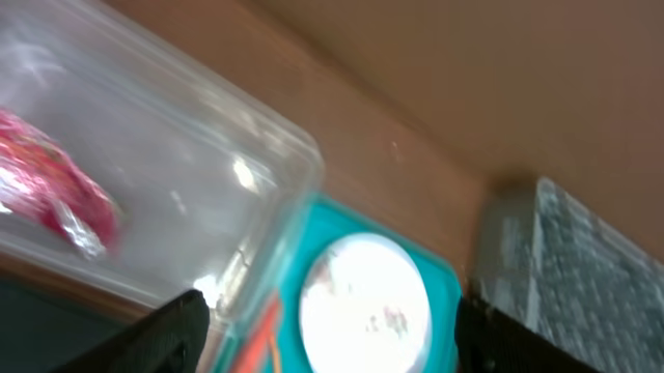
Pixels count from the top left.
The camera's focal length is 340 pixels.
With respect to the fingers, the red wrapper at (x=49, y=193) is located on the left.
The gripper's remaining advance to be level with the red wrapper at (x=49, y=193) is 0.186 meters.
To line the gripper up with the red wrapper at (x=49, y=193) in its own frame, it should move 0.246 meters left and 0.059 meters down.
